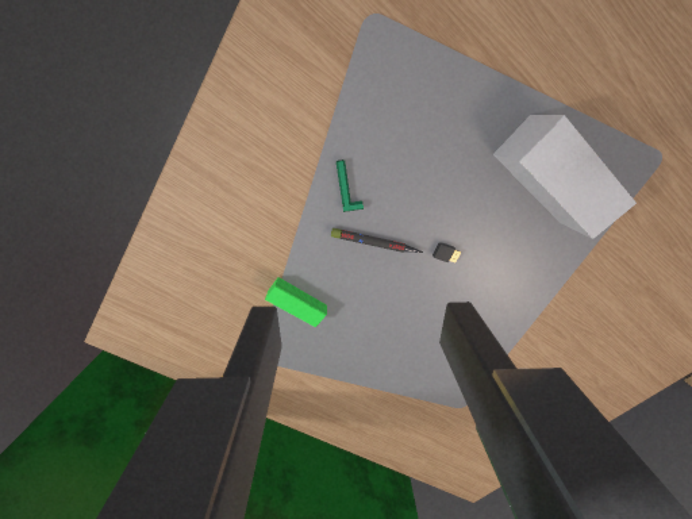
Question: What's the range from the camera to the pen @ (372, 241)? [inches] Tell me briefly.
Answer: I'd say 12.8 in.

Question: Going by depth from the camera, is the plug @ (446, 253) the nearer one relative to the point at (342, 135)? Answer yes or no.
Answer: no

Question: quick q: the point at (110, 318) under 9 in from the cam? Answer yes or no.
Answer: no

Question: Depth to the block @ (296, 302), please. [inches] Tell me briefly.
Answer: 13.5 in from the camera.

